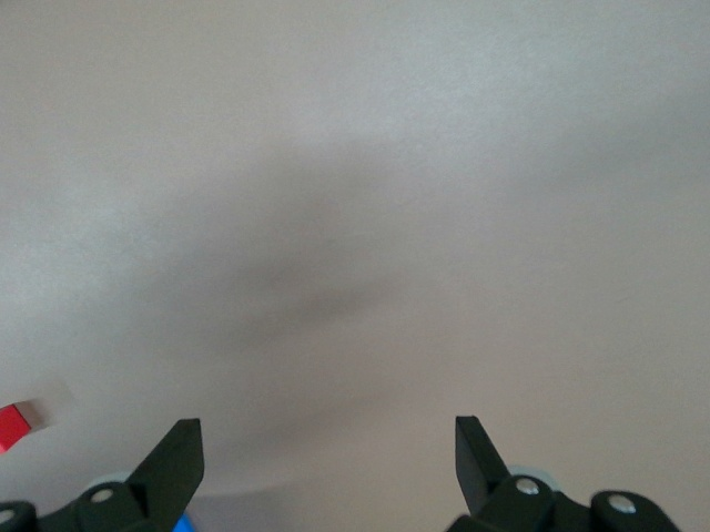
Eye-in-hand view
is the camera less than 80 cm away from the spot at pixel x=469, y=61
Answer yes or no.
Yes
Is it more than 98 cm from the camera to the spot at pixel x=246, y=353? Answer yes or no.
No
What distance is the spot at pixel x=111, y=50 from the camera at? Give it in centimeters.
35.9 cm
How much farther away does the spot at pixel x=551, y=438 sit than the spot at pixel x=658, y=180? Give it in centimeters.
7.5 cm
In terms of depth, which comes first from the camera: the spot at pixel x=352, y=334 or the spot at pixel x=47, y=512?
The spot at pixel x=352, y=334
